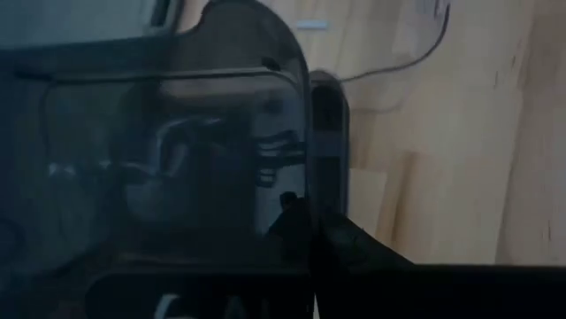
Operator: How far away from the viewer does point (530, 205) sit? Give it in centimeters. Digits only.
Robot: 22
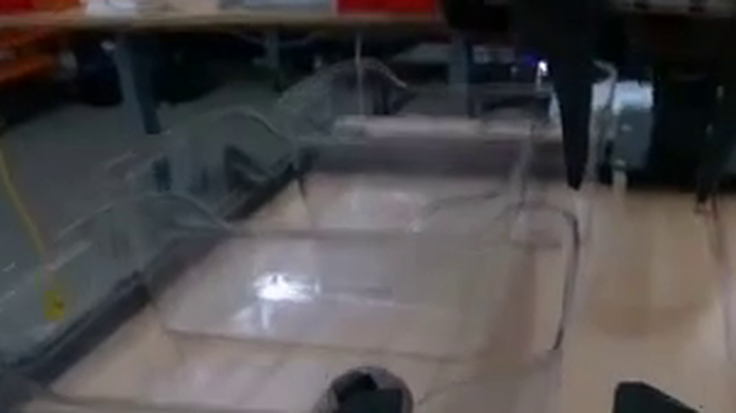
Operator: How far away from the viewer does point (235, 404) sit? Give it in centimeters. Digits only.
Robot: 42
